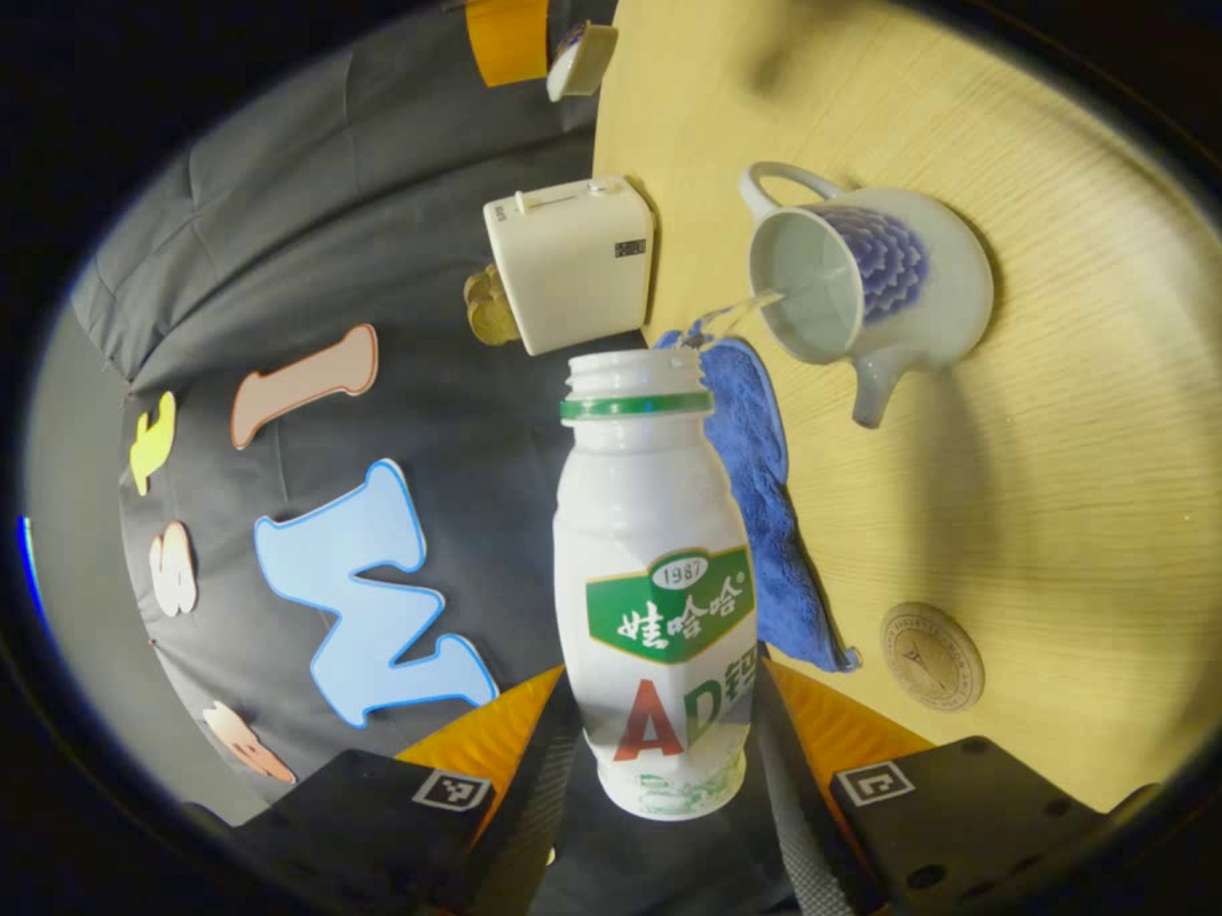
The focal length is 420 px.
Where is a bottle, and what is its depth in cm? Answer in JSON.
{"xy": [649, 556], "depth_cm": 8.6}
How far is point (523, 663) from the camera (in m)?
0.441
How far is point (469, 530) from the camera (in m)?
0.454
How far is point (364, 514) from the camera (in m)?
0.426
